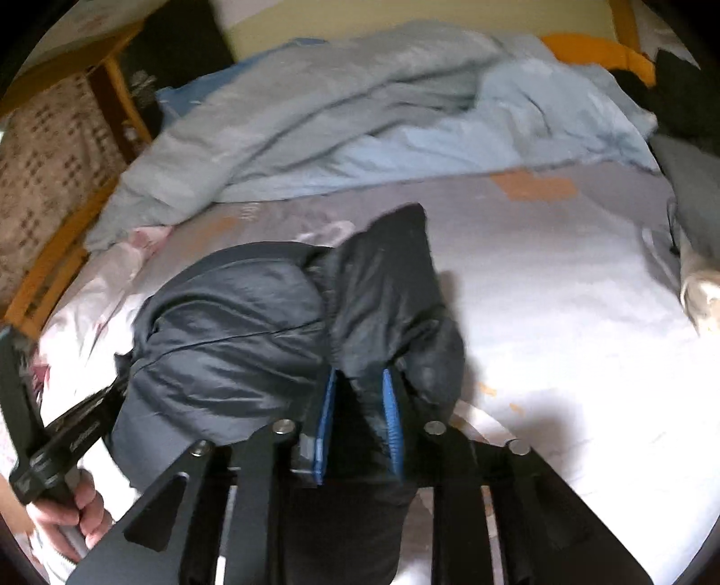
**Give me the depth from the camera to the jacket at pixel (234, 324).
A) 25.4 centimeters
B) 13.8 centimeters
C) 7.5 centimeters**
B

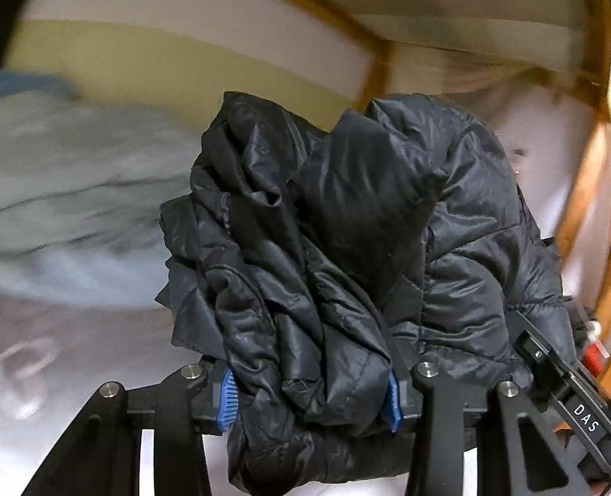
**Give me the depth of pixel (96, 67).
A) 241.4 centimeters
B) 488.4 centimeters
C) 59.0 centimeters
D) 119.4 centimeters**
C

